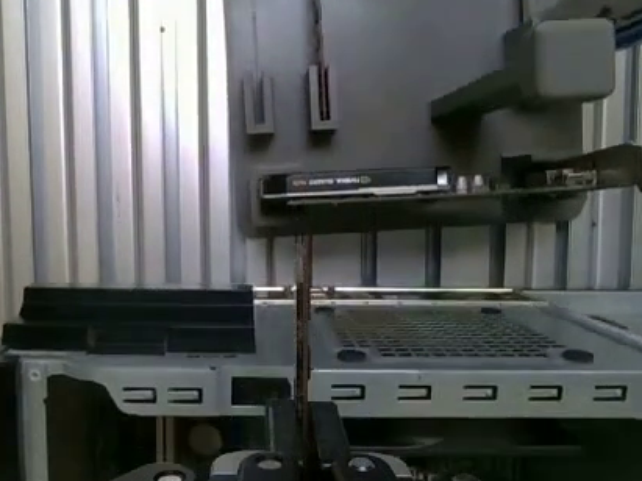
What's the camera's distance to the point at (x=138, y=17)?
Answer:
About 35.3 cm
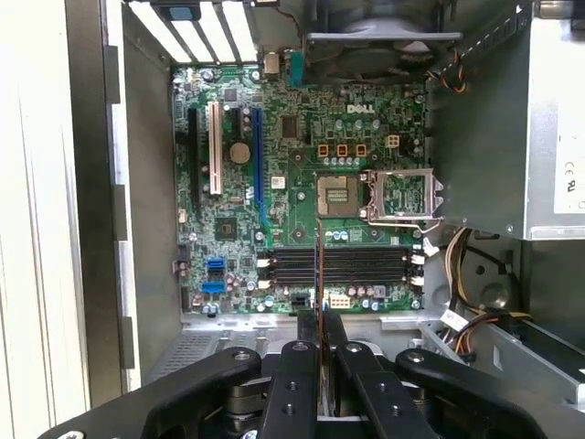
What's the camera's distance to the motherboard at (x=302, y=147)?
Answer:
About 35.1 cm
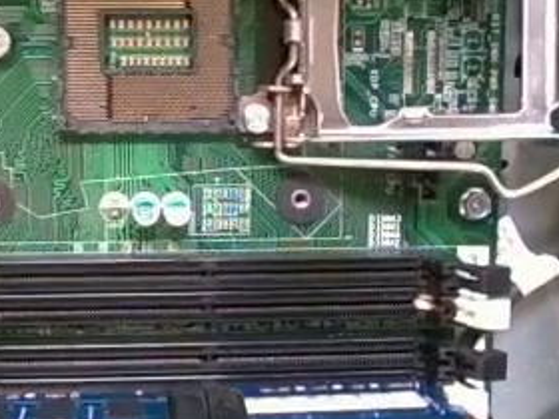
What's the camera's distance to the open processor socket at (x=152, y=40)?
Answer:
About 18.2 cm
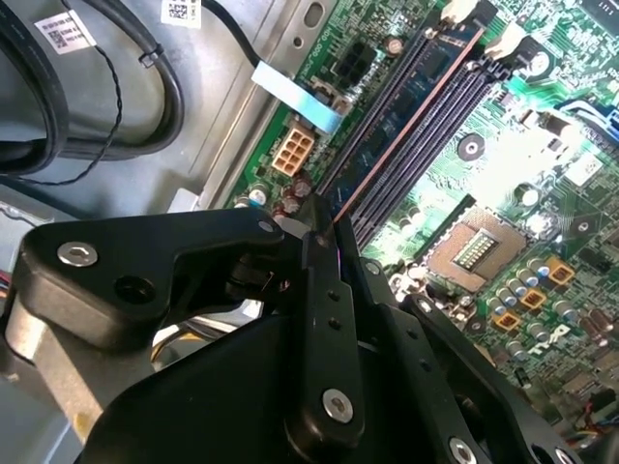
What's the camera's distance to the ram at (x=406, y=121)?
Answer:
About 14.9 cm
